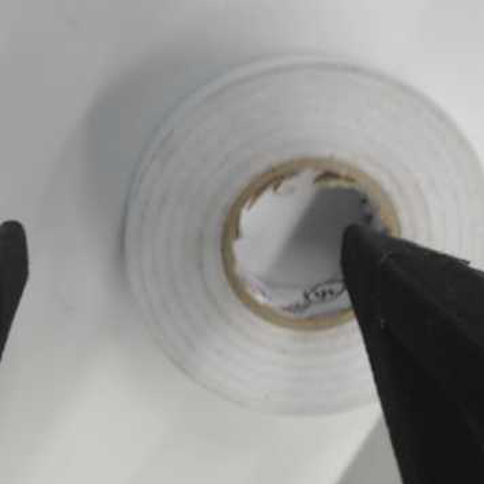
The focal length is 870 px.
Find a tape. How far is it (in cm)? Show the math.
Location: (325, 142)
Edges: (178, 365), (415, 91)
Span in pixels = √((415 - 178)² + (365 - 91)²) = 362 px
Real span ≈ 8.0 cm
Distance = focal length × real span / span in pixels = 870 × 8.0 / 362 = 19.2 cm
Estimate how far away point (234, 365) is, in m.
0.199
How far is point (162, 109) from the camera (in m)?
0.186
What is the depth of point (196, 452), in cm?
20.4
